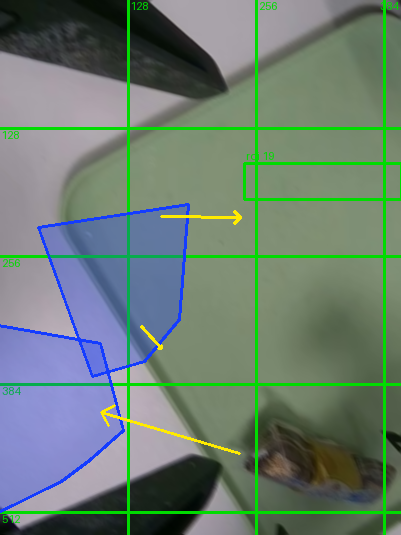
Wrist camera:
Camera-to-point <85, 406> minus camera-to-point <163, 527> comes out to 24.2 cm.
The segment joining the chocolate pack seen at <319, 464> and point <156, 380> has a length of 13.4 cm.
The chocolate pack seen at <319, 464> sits 35.6 cm from the camera.
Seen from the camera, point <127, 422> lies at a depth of 35.2 cm.
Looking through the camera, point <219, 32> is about 30.1 cm away.
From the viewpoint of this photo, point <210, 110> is 30.8 cm away.
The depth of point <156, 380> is 34.1 cm.
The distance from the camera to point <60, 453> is 34.6 cm.
